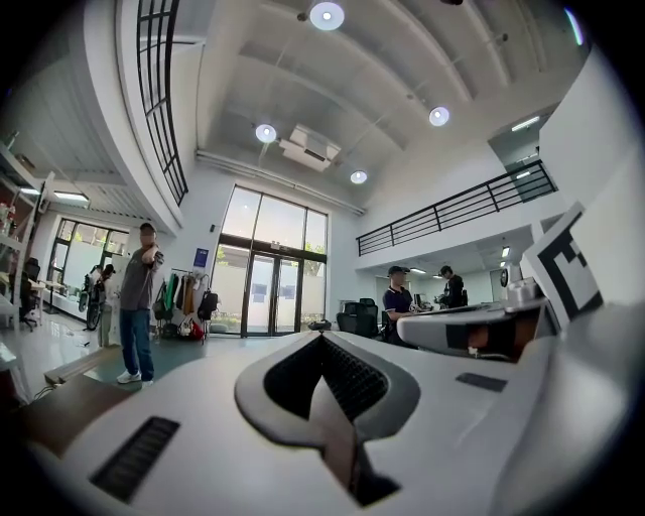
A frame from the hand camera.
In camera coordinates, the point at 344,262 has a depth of 18.0 ft.
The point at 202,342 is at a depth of 8.5 ft.
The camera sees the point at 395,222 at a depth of 14.8 ft.
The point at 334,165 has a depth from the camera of 16.8 ft.
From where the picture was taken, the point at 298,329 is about 14.4 ft away.
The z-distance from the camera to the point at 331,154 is 13.0 ft.
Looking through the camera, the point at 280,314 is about 13.9 ft away.
